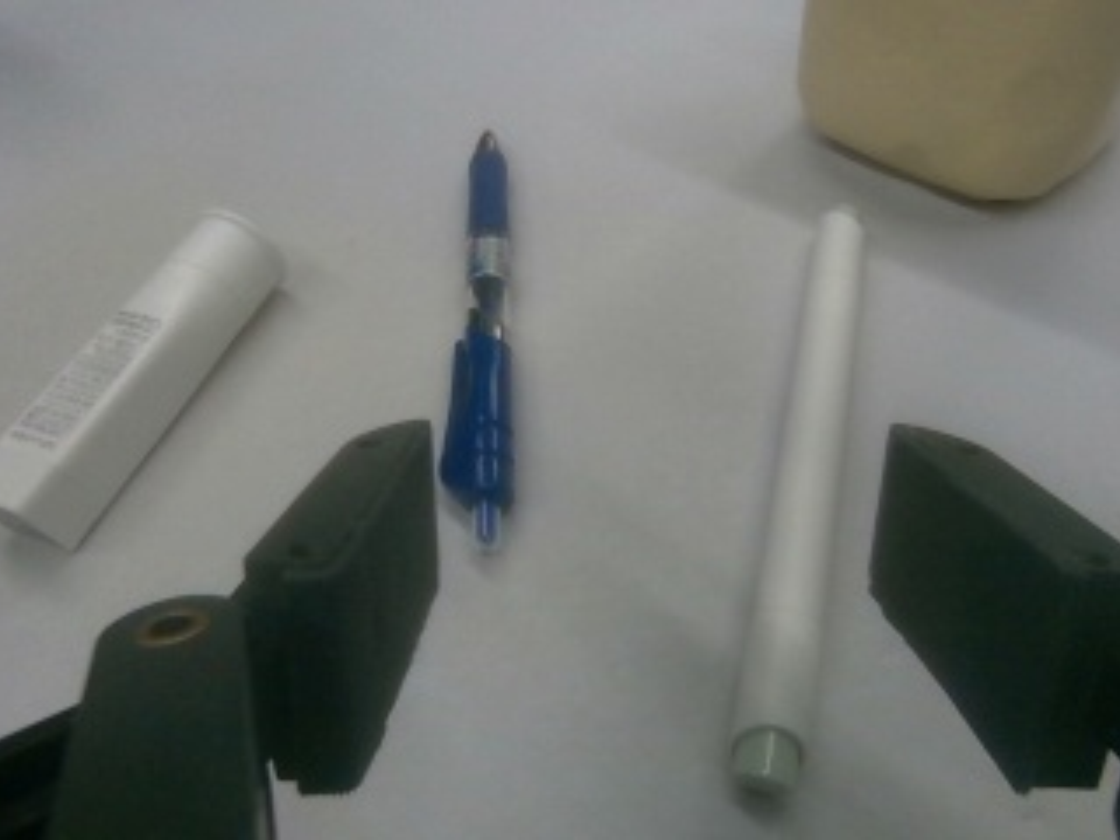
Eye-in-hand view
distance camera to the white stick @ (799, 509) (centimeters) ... 15.6
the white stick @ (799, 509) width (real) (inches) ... 0.5
